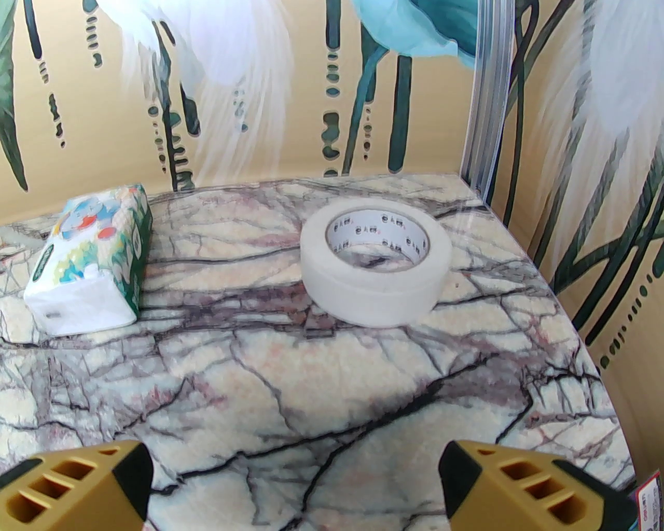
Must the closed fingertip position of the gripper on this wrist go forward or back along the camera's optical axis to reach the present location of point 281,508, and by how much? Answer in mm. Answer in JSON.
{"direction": "forward", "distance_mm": 57}

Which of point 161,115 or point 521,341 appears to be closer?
point 521,341

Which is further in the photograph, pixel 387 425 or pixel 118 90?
pixel 118 90

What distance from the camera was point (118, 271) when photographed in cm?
22.1

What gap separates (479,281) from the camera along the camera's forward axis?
0.875ft

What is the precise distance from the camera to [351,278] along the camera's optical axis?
8.90 inches

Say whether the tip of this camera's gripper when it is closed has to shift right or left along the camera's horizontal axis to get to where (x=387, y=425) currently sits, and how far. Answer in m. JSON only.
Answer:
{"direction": "right", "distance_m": 0.048}

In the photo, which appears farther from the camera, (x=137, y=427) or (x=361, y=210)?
(x=361, y=210)

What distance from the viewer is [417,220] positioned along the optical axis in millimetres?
274

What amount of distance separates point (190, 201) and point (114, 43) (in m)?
0.230

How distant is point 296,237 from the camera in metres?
0.321

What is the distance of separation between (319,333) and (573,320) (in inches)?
10.94

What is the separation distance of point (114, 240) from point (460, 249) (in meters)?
0.296

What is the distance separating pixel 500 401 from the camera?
0.184 meters

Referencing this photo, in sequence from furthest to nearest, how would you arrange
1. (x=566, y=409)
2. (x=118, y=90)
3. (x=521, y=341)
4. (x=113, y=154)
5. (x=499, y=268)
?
(x=113, y=154)
(x=118, y=90)
(x=499, y=268)
(x=521, y=341)
(x=566, y=409)

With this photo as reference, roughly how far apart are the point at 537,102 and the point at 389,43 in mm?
189

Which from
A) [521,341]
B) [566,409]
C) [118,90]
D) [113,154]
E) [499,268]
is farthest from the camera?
[113,154]

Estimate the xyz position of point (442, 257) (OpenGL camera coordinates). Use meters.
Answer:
(0.103, 0.008, -0.238)

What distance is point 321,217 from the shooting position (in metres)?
0.278

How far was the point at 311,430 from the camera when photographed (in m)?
0.183

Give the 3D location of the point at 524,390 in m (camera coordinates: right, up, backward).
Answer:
(0.152, -0.083, -0.186)

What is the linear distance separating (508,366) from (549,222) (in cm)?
21.1

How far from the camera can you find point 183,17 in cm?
29.5

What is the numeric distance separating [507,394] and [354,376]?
0.350 ft

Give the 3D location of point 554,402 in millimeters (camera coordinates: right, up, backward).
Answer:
(175, -92, -174)

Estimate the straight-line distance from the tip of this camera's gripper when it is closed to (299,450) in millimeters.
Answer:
99

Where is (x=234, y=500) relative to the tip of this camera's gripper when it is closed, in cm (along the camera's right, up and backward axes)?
(-3.7, -7.4, -6.0)
